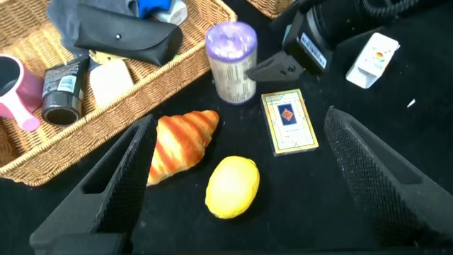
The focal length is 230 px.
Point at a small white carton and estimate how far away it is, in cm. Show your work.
Position in the image: (373, 59)
Opposite edges: (357, 85), (387, 36)
Span in the image = sqrt((387 - 357)**2 + (85 - 36)**2) = 57 px
Real span ~ 8.9 cm
Depth = focal length * real span / span in the image = 230 * 8.9 / 57 = 35.9 cm
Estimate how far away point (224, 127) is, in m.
0.36
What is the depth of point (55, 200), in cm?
32.0
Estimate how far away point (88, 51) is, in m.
0.40
